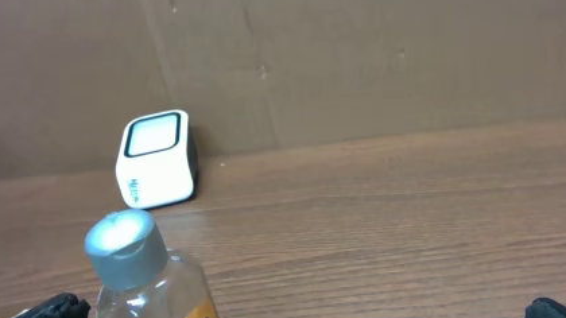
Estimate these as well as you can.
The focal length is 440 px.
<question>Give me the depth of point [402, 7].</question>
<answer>53.0 centimeters</answer>
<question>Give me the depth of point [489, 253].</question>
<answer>35.9 centimeters</answer>
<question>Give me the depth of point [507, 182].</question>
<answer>44.9 centimeters</answer>
